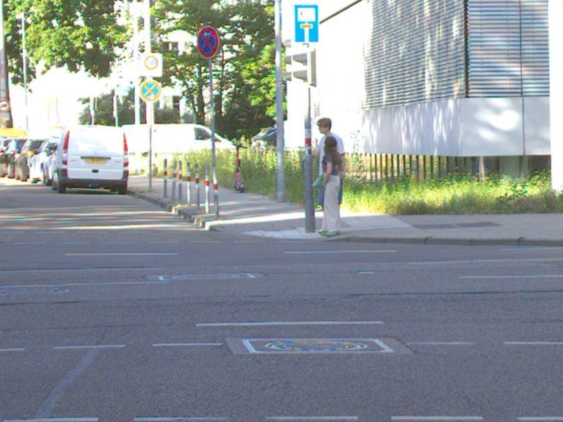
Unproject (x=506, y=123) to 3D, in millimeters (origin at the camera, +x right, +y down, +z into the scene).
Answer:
(4491, -1726, 46793)

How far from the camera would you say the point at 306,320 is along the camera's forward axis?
19124 millimetres

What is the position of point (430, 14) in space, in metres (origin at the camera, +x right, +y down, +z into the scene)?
(3.53, -4.60, 55.42)

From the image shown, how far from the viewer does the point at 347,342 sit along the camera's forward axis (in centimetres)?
1713

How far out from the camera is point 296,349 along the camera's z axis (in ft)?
55.0

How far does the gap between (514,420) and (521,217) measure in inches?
1035

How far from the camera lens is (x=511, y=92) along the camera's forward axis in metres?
46.9

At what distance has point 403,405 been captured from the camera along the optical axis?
13.4 m

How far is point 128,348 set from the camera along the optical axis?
16.9 metres

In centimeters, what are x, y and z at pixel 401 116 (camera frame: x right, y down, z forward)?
(311, -243, 6057)

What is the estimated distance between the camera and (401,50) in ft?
202

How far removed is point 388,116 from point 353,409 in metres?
50.7

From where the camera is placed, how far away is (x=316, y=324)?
18.7 m

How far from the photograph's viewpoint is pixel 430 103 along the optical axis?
54.8 m
